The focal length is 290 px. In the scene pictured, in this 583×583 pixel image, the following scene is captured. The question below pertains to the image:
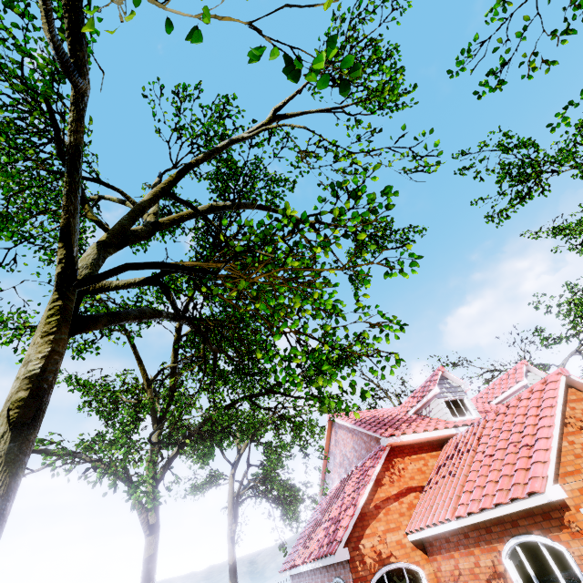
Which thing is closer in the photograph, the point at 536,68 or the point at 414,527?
the point at 536,68

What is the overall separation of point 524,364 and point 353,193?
62.6 ft

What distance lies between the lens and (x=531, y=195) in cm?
1533

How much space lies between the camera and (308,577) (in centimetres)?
1336

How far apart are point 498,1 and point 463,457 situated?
12367 millimetres

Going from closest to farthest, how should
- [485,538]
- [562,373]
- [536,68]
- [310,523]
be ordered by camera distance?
1. [536,68]
2. [485,538]
3. [562,373]
4. [310,523]

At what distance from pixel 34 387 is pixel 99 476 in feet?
19.8

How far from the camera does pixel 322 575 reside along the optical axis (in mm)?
11672

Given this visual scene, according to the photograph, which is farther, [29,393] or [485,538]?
[485,538]

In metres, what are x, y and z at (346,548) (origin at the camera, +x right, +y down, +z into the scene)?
(1.81, 8.46, 9.58)

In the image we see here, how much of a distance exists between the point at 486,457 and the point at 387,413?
8.34 m

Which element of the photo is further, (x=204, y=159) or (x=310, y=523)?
(x=310, y=523)

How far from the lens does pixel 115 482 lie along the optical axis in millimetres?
8023

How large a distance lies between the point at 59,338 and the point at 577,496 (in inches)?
422

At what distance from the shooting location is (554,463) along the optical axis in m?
6.67

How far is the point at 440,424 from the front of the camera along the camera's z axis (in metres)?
13.8

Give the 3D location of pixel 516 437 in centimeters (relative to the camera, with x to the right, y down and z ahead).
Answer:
(643, 419, 835)

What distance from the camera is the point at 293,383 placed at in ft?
15.3

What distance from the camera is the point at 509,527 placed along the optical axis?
7.38m

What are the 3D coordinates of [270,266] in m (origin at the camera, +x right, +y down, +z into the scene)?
(-0.38, -0.45, 5.24)

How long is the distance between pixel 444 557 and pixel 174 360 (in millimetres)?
12425

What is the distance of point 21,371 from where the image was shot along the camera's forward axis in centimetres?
413

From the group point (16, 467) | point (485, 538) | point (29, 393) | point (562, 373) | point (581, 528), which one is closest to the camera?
point (16, 467)
